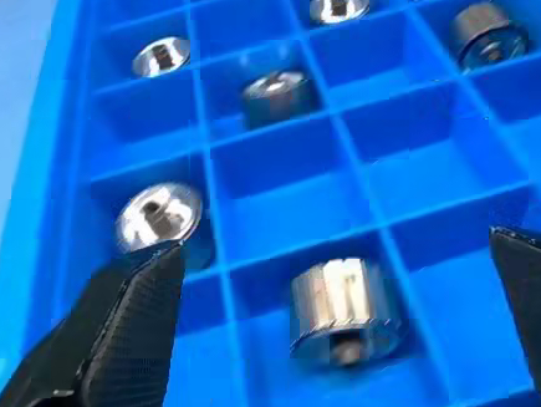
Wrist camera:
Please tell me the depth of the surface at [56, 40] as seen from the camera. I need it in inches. 8.7 inches
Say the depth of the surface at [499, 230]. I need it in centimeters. 10.0 centimeters
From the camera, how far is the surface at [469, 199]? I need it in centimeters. 15.1 centimeters
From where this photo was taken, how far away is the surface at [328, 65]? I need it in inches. 9.2 inches
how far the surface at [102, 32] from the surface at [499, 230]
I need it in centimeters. 21.9 centimeters
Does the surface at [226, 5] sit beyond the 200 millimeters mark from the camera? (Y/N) Y
